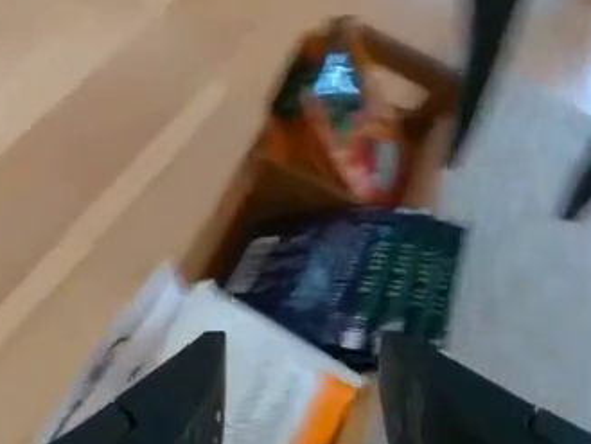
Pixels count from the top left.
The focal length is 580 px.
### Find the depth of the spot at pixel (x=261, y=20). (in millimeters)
I'd say 348 millimeters.

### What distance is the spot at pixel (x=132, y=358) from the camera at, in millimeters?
Depth: 151 millimeters.

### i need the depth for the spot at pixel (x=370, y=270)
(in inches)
I'd estimate 8.0 inches.

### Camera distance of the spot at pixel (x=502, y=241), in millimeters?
It's roughly 323 millimeters from the lens.

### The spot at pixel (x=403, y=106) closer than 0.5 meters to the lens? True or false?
true

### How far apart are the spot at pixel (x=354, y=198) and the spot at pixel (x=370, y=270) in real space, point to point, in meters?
About 0.043 meters apart.

